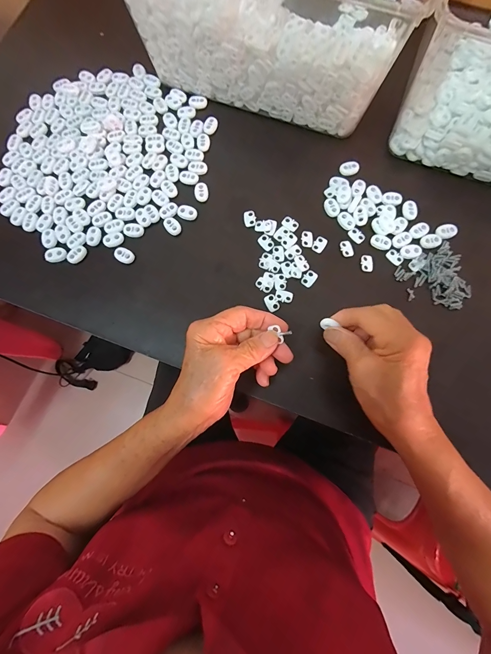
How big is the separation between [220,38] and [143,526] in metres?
0.466

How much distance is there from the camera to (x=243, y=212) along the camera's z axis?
0.348 metres

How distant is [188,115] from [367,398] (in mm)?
384

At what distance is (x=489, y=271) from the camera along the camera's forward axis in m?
0.337

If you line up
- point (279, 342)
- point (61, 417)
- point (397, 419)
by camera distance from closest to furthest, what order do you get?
point (397, 419) → point (279, 342) → point (61, 417)

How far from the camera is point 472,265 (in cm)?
33.7

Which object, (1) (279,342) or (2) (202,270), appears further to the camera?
(2) (202,270)

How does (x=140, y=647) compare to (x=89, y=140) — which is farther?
(x=89, y=140)

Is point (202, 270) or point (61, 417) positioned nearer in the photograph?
point (202, 270)

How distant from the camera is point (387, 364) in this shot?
23.9 centimetres

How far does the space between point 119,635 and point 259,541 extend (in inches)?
5.00

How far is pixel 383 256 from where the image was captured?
0.339 meters

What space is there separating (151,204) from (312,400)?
0.282 meters

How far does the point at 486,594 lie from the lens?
23.5 cm

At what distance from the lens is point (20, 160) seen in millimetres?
361

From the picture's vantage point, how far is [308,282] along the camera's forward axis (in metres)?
0.333

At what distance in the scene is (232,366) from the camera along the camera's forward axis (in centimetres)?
24.8

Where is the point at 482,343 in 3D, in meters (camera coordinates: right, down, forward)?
(0.247, 0.017, 0.319)

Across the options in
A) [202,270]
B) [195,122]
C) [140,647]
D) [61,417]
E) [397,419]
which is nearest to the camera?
[140,647]

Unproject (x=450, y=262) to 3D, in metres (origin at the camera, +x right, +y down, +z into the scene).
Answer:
(0.225, -0.071, 0.335)

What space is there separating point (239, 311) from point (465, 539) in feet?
0.821

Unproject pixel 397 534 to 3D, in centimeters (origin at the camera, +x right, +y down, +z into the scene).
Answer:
(30.8, 41.9, 61.8)

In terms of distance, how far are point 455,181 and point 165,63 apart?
36.8 cm
